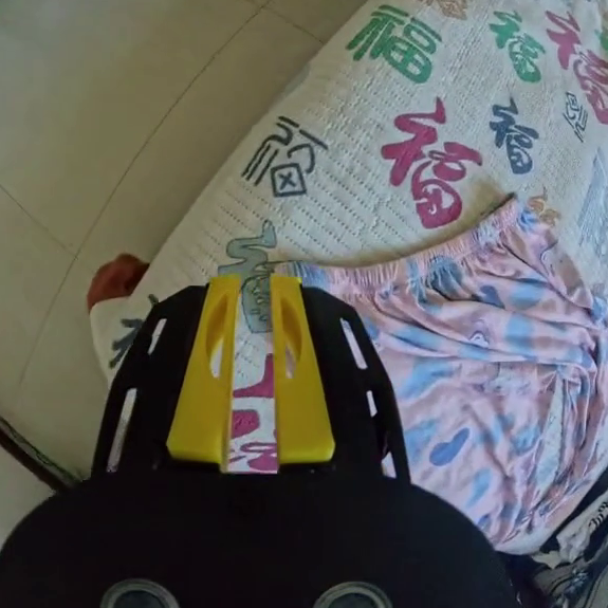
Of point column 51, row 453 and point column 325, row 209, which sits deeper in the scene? point column 51, row 453
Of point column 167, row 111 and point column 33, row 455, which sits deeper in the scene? point column 33, row 455
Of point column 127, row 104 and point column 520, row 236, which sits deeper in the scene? point column 127, row 104
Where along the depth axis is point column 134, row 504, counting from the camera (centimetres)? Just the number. 4.4
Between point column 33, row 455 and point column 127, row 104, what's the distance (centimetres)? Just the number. 123.3
